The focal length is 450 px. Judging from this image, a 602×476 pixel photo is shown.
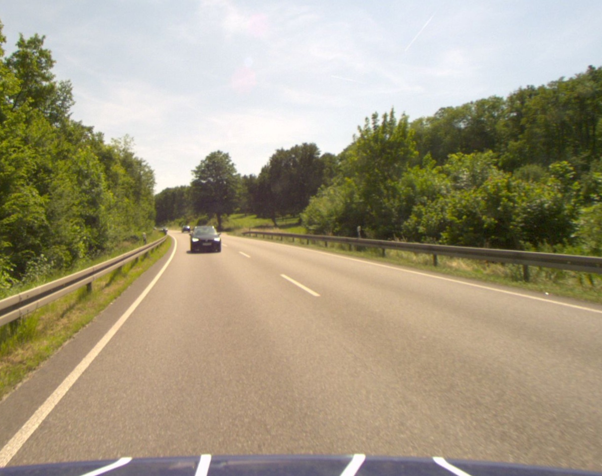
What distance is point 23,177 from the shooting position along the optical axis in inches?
528

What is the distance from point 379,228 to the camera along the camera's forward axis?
1084 inches

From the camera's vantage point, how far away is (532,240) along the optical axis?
827 inches

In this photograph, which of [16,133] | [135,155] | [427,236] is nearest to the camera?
[16,133]

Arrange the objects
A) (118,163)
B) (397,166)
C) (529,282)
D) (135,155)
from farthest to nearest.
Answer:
(135,155)
(118,163)
(397,166)
(529,282)

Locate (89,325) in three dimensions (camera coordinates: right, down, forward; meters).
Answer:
(-3.61, 1.48, 7.14)

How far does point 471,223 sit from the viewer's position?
19.3 meters

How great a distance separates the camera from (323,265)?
17981 mm

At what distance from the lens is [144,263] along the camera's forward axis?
62.7 ft

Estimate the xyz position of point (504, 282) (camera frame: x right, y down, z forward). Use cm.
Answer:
(463, 105, 1220)

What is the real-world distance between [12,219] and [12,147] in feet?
8.35

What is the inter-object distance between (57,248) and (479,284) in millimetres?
13960

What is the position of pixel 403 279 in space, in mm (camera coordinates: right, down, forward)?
(2661, 1152, 13653)

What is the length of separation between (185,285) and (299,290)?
328 cm

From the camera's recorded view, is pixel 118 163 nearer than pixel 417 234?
No

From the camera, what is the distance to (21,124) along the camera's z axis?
40.9 ft

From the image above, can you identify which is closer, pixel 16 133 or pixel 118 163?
pixel 16 133

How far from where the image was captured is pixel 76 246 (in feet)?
53.7

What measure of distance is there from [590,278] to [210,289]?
7940 millimetres

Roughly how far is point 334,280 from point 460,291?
3.32 metres

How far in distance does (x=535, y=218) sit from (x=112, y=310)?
52.2 ft

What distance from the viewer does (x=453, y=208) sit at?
21141 mm

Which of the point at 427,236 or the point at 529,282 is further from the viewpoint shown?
the point at 427,236
